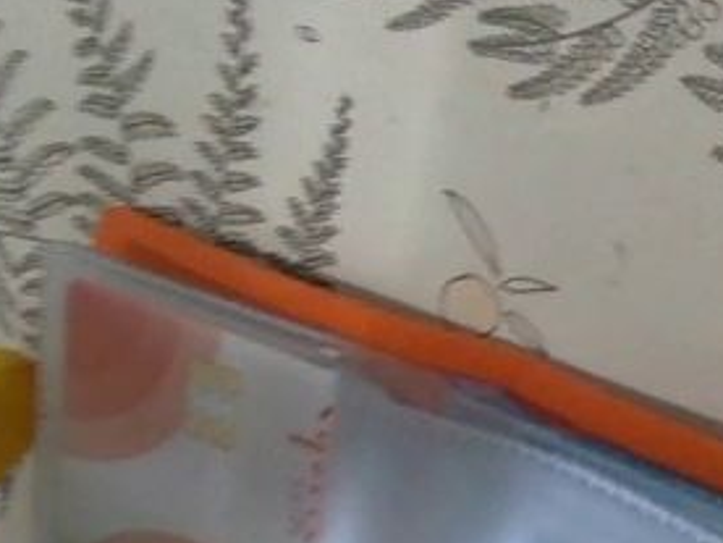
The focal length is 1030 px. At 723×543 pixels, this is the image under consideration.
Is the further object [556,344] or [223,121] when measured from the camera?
[223,121]

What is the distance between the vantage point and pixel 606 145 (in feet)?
0.356

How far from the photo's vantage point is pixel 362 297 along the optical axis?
133 mm

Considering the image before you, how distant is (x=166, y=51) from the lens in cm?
15.4

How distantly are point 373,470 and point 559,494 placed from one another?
2.5cm

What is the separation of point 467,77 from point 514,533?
0.052m

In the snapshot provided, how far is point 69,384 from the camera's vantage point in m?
0.154

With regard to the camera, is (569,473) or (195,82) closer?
(569,473)

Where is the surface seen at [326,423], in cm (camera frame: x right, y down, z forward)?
(-0.4, 1.8, 12.4)

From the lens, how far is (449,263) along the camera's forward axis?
0.124 metres

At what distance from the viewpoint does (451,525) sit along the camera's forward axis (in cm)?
11.2

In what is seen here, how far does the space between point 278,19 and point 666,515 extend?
0.081m

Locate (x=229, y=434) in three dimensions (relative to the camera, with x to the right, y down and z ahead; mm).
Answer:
(-16, 21, 134)

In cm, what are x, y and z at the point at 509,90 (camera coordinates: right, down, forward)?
(1.7, -2.0, 11.6)

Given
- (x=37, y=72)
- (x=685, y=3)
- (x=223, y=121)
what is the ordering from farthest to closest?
(x=37, y=72), (x=223, y=121), (x=685, y=3)

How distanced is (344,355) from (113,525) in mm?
49

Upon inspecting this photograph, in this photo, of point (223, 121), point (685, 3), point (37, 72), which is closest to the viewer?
point (685, 3)

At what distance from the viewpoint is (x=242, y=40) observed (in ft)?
0.471

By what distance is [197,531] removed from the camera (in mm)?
140

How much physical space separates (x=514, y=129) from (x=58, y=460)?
87 mm

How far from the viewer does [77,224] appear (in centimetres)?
17.2

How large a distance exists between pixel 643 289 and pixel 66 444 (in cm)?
9.1

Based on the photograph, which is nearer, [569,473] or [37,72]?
[569,473]
